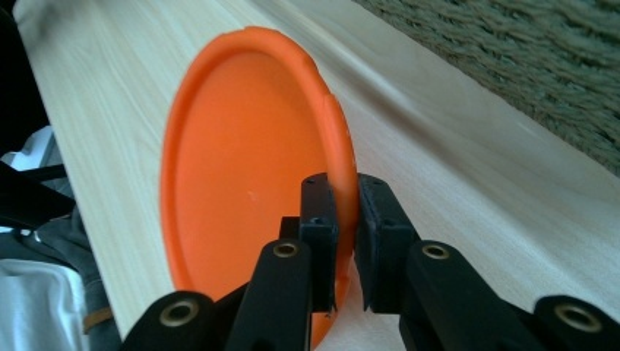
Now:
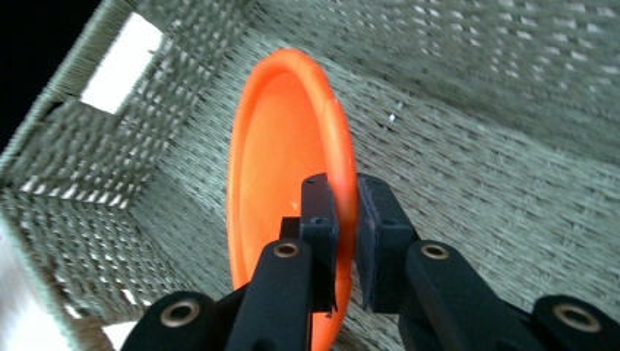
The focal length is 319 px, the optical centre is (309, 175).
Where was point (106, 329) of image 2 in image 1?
out of view
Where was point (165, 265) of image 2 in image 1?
out of view
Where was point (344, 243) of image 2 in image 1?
on the gripper
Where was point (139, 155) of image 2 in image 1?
out of view
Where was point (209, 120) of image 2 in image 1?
out of view
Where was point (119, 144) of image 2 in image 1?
out of view
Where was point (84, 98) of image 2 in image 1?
out of view
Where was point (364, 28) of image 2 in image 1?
out of view
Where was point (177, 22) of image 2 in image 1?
out of view
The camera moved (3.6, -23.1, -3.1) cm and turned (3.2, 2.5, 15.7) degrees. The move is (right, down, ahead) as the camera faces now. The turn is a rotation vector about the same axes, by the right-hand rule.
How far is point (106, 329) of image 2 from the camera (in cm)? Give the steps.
Same point in image 1: out of view, so can't triangulate
Depth by eye ≈ 17.2 cm
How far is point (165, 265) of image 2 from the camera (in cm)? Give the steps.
Same point in image 1: out of view, so can't triangulate
Depth by eye ≈ 27.1 cm
